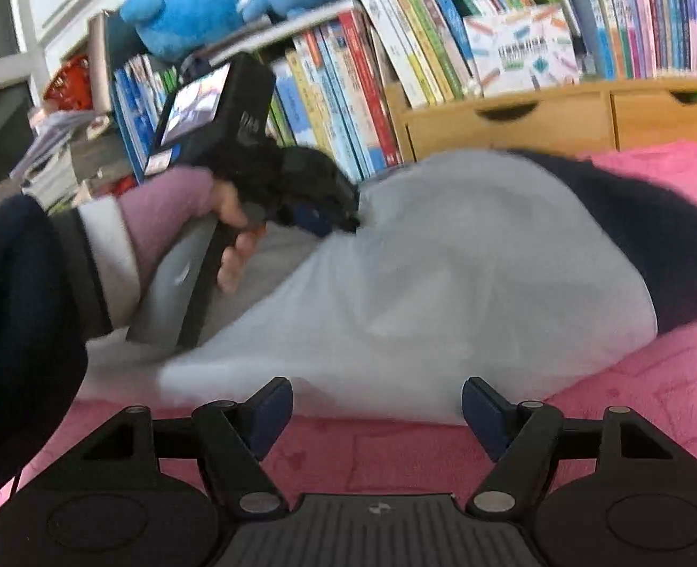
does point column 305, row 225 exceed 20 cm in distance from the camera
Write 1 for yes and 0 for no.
1

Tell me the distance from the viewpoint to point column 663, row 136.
32.5 cm

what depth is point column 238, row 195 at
23.5 cm

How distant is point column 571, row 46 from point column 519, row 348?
36.9 cm

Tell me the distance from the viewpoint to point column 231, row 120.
20.3 cm

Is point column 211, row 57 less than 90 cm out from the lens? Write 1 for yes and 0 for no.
1

